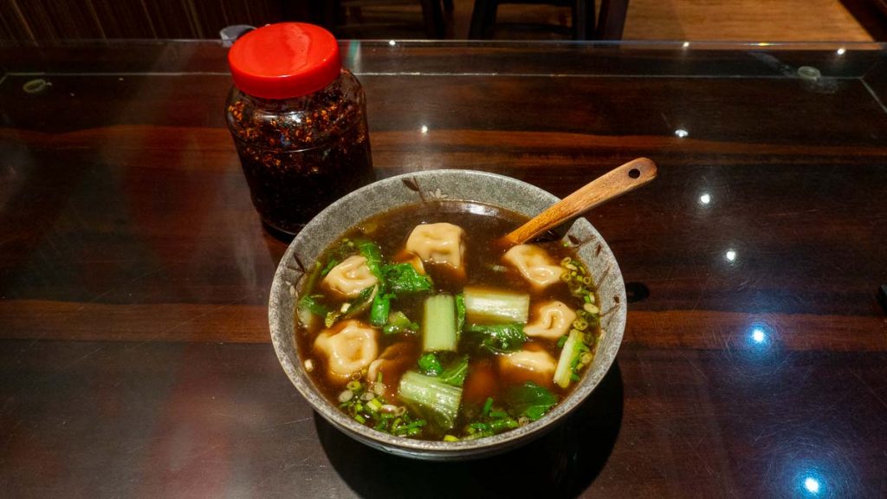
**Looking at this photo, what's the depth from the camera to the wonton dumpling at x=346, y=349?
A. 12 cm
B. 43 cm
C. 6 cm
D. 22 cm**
B

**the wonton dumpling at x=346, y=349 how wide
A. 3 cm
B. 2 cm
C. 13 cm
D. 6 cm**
A

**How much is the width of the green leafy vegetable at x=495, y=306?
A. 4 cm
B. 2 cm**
B

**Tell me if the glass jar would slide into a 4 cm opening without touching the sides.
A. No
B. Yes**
A

